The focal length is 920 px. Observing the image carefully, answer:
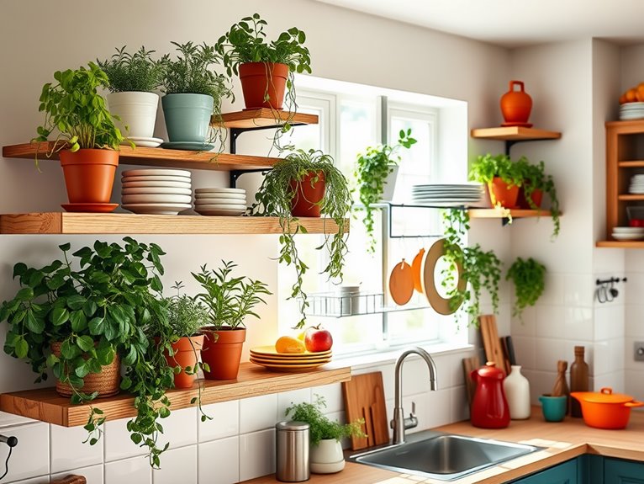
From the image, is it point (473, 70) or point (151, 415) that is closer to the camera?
point (151, 415)

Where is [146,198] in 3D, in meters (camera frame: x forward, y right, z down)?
(2.46, -0.47, -0.12)

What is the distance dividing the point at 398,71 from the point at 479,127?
0.63 meters

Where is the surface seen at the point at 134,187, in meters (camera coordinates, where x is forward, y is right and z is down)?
(2.48, -0.50, -0.15)

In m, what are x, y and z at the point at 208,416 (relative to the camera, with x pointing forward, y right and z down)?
(3.00, -0.37, 0.56)

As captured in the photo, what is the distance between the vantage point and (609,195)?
418 centimetres

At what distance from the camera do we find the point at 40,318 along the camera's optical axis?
241 centimetres

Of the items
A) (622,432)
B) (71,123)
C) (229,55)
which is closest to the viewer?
(71,123)

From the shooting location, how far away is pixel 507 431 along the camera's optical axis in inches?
150

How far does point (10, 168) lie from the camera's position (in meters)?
2.51

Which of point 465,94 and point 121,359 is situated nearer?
point 121,359

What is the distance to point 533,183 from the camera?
13.5 feet

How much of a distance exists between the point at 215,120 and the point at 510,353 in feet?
6.72

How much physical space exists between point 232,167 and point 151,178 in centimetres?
51

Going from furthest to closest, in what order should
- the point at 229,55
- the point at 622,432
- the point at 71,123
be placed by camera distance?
the point at 622,432, the point at 229,55, the point at 71,123

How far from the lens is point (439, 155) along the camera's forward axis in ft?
13.8

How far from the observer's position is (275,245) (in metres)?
3.24

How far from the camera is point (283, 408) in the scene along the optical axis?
327 centimetres

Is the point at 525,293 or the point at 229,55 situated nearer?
the point at 229,55

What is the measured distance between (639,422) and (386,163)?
1.57m

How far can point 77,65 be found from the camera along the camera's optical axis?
8.72ft

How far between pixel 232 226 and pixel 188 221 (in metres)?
0.18

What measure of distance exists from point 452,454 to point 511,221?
109 centimetres
